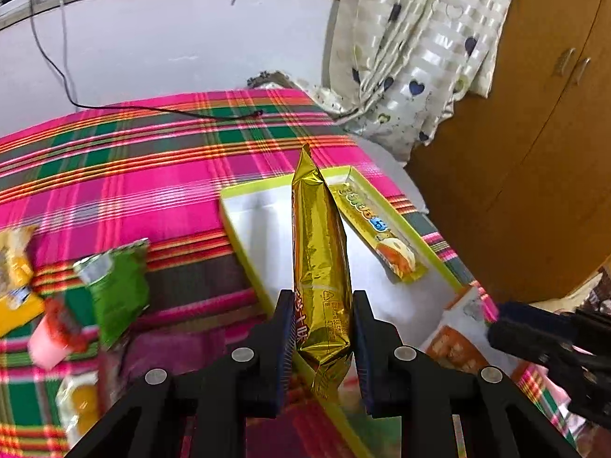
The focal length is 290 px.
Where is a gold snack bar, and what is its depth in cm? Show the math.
Pixel: (320, 251)
Edge pixels: (294, 273), (349, 271)
Apparent size = √((349 - 294)² + (273 - 271)²) = 55 px
Real size ≈ 2.2 cm
Distance = focal length × real size / apparent size = 290 × 2.2 / 55 = 11.6 cm
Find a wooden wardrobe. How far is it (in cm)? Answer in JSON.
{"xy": [541, 175], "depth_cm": 65.0}
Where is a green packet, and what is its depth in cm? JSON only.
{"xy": [112, 276], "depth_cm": 16.0}
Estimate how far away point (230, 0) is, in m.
0.47
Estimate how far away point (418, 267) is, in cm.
25.6
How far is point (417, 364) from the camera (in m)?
0.07
